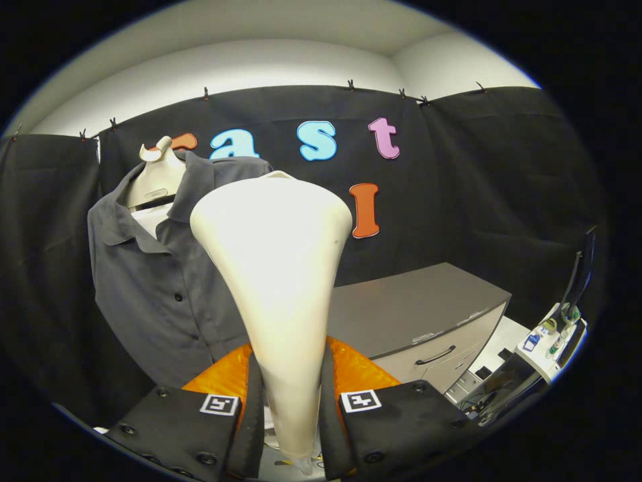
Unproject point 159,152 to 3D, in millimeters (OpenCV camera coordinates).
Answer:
(-301, -203, 304)

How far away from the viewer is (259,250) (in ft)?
0.351

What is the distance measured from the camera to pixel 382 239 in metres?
1.206

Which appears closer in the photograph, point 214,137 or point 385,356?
point 385,356

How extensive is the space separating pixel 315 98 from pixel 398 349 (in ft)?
4.123

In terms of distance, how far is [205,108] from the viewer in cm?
78.1

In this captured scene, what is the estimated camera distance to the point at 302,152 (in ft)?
3.223

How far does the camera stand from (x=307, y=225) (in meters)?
0.116

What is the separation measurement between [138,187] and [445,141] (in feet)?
4.773

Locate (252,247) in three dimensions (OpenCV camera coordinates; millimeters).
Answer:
(-35, 4, 107)

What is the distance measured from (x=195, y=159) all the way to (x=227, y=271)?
0.338 meters

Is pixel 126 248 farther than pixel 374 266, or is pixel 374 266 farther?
pixel 374 266

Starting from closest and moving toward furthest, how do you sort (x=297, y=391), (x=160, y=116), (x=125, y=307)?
(x=297, y=391) < (x=125, y=307) < (x=160, y=116)

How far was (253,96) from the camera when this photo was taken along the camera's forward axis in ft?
2.752

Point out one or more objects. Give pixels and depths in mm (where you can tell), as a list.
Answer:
- shirt (158,294): 311 mm
- steamer (278,268): 107 mm
- grey cabinet (425,314): 459 mm
- white desk (539,355)
- cream mannequin (158,177): 318 mm

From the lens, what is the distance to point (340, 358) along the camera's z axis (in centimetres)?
10.5

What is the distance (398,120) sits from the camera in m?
1.078

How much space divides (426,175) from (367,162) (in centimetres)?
41.8
